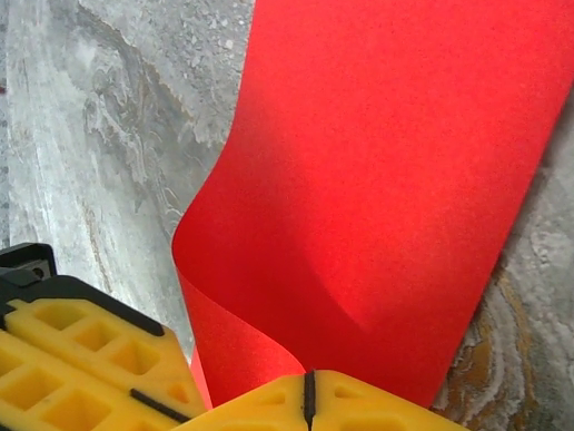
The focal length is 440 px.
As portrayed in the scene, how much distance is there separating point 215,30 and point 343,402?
12.5 centimetres

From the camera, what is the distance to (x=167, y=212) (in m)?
0.187

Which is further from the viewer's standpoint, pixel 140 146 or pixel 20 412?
pixel 140 146

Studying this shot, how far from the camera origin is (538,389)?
7.2cm

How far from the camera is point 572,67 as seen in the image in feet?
0.214

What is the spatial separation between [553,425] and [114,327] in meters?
0.104

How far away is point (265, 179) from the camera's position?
0.408ft

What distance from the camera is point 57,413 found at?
0.296ft

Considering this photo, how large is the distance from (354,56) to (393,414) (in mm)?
74

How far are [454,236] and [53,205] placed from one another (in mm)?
353

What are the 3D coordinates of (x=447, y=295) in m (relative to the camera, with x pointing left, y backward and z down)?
(-0.031, -0.083, 0.016)

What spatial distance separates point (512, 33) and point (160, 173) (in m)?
0.150

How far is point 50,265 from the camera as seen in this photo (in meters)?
0.163

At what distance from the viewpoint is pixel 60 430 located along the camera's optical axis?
0.085m

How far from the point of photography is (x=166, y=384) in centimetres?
10.5

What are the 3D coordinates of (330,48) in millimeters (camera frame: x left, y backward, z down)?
(-10, -103, -39)

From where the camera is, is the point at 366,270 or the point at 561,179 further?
the point at 366,270

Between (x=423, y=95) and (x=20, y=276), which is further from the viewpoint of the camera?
(x=20, y=276)

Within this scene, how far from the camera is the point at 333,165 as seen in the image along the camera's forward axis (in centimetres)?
10.4

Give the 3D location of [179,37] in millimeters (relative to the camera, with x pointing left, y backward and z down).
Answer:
(41, -169, -68)

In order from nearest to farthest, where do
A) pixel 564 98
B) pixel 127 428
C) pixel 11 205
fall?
pixel 564 98 < pixel 127 428 < pixel 11 205

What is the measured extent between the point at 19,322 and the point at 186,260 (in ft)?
0.164

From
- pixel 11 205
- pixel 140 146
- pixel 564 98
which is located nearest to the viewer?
pixel 564 98
